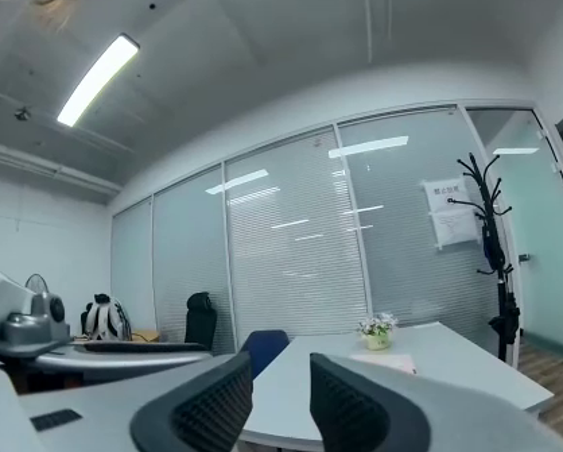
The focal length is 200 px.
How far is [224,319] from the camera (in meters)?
1.567

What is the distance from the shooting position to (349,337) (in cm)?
111.8

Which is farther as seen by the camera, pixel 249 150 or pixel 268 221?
pixel 249 150

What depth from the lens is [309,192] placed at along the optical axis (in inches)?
61.62

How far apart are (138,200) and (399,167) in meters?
2.956

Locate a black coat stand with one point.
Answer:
[488,227]

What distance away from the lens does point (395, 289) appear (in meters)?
1.196

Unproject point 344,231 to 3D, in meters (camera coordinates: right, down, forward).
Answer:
(0.443, 0.033, 1.404)

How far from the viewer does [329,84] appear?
1726 mm

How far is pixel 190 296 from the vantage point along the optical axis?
175.2cm

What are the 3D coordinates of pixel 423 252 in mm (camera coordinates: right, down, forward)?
(943, 156, 1179)

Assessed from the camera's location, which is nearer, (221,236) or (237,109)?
(221,236)

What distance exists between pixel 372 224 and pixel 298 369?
103.3cm

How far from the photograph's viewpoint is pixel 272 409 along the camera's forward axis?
0.477 metres

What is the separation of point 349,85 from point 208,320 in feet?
7.747

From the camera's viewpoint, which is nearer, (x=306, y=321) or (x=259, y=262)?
(x=306, y=321)

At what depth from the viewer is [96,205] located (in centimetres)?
259.2

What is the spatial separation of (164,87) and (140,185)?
135.9 centimetres
